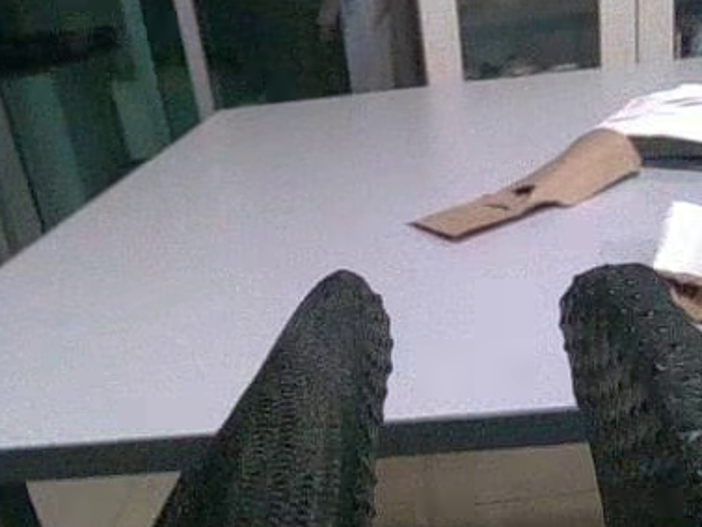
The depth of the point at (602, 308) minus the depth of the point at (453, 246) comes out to -13.4 in.
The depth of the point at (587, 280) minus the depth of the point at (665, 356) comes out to 1.0 in.
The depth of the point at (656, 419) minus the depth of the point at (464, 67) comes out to -48.1 in.
